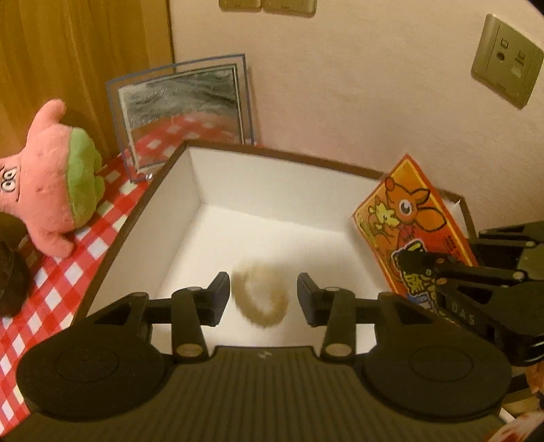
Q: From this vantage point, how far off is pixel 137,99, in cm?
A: 31.3 cm, roughly.
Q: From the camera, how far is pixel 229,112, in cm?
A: 37.2 cm, roughly.
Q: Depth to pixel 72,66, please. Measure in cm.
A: The camera is 26.3 cm from pixel 72,66.
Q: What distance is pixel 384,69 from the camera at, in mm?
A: Somewhere near 255 mm.
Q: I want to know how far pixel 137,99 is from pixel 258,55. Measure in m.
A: The distance is about 0.200 m.
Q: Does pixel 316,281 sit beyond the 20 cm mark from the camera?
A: yep
